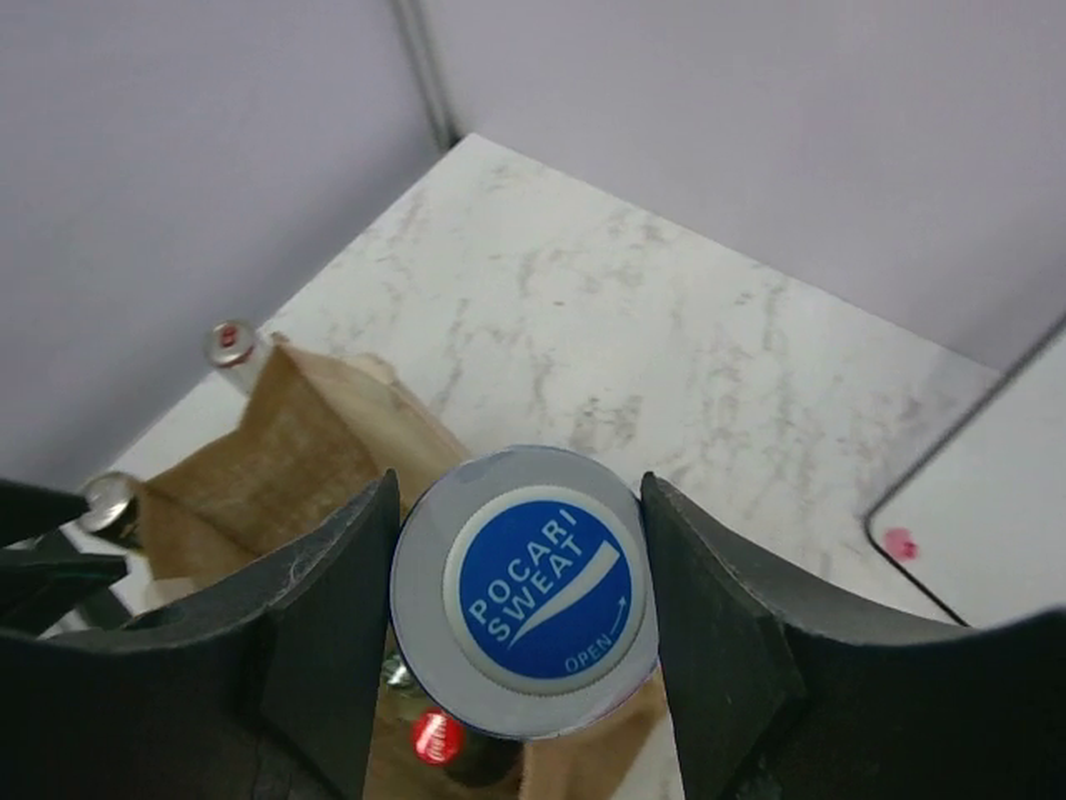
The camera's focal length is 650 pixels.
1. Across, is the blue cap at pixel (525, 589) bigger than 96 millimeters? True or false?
False.
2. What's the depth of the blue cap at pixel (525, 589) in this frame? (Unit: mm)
About 127 millimeters.
